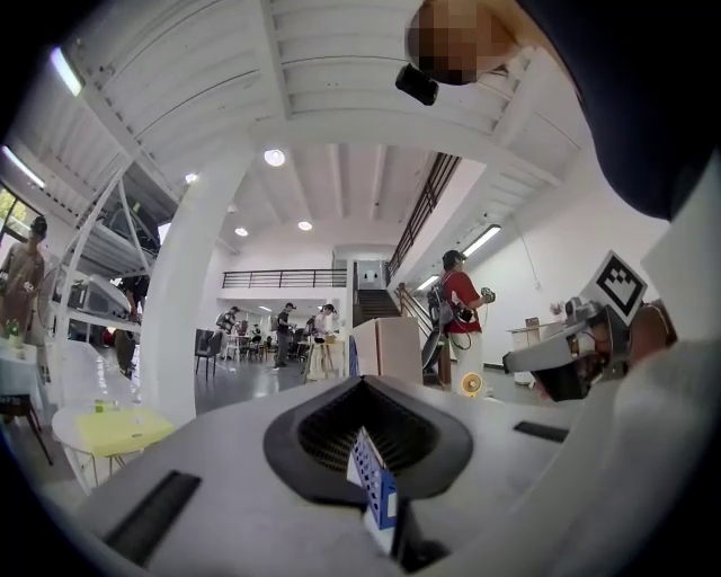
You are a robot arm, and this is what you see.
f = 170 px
1. The spot at (442, 214) — depth (feet)? No need to be exact. Leave out the unit.
8
2. Can you estimate how far the spot at (489, 167) is from the spot at (213, 259) (feet)? No need to be exact. Leave out the unit.
28
3. Does the spot at (285, 219) fall at a range of less than 9 feet from the camera? (yes/no)
no
4. Please estimate how far the spot at (343, 195) lies from the spot at (428, 154). In feet, please. No need to be exact. Leave out the unit.
12
5. dist the spot at (285, 219) to the spot at (251, 233) (feet)? No need to be exact. Leave out the unit.
6
6. Which is further into the scene, the spot at (251, 233) or the spot at (428, 154)?
spot at (251, 233)
7. Is the spot at (489, 167) at a shallower depth than the spot at (343, 195)? (yes/no)
yes
8. depth of the spot at (213, 259)
In feet, please. No need to be exact. Leave out the unit.
19
